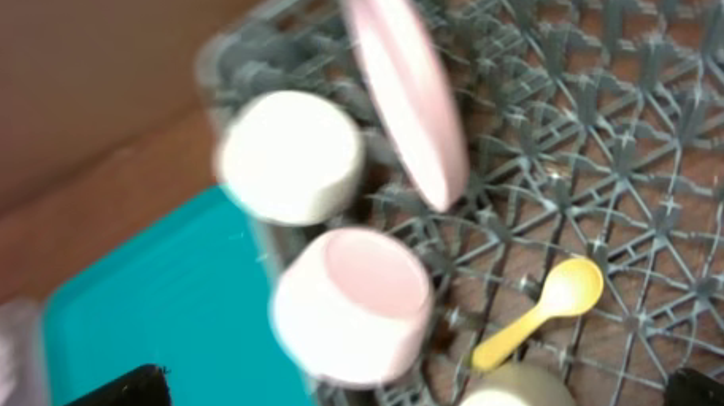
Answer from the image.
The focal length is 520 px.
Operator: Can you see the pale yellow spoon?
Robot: Yes.
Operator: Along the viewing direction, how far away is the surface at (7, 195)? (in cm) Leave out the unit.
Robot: 68.7
